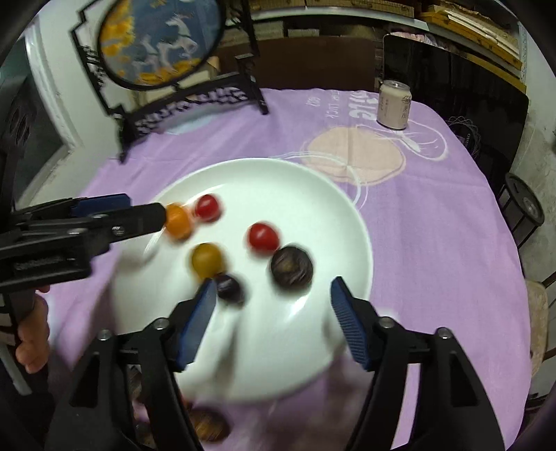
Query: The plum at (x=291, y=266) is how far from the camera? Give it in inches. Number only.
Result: 6.7
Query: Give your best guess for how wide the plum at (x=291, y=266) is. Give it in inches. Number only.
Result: 1.4
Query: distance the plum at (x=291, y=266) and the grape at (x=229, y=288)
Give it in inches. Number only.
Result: 2.1
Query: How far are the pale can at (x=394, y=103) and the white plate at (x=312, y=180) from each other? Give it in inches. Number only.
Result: 10.1
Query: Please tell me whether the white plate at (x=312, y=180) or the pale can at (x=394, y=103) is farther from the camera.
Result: pale can
